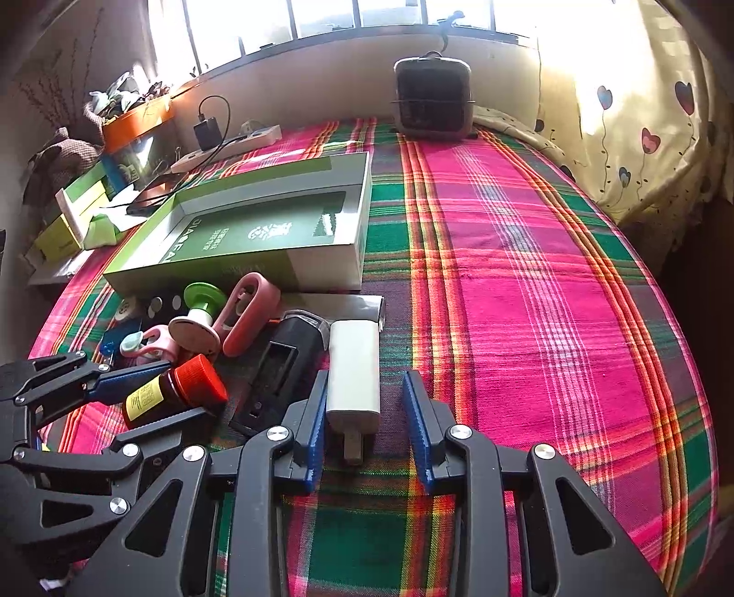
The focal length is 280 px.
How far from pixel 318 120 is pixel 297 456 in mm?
655

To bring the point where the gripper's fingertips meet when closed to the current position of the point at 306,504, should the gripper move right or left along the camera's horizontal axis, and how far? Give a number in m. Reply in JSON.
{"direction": "left", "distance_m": 0.026}

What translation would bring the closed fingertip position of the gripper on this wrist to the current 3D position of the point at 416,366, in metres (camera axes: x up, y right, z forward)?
(0.008, 0.024, 0.005)

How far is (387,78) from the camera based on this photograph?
441mm

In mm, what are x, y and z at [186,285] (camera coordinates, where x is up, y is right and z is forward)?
(17, -131, 177)

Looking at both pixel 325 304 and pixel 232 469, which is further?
pixel 325 304

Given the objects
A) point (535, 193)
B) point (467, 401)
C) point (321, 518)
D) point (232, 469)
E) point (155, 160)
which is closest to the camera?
point (232, 469)

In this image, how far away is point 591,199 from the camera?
9.11 inches

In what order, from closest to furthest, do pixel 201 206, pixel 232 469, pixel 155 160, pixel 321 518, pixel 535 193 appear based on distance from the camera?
pixel 232 469 < pixel 321 518 < pixel 535 193 < pixel 201 206 < pixel 155 160

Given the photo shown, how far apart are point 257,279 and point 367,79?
1.821 feet

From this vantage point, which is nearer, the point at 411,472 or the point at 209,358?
the point at 411,472

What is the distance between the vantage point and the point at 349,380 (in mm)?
100

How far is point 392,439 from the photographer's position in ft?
0.370

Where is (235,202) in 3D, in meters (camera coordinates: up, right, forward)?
(0.119, -0.146, 0.280)

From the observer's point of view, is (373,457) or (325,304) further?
(325,304)

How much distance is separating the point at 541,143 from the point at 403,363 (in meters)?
0.472

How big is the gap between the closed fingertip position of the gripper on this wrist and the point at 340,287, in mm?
65

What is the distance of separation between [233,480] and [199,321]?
0.318ft

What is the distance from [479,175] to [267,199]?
23.2 centimetres

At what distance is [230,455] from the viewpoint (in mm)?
70

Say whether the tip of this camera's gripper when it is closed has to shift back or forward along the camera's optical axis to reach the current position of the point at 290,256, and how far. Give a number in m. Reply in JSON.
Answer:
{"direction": "forward", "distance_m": 0.024}

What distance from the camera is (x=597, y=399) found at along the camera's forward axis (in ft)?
0.342

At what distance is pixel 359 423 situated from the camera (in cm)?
9.9

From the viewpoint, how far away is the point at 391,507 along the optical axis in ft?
0.305

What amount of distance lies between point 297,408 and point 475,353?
9.0 centimetres

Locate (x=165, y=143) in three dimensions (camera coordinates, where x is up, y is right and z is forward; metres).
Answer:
(0.447, -0.541, 0.524)

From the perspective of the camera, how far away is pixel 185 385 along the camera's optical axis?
0.364 feet
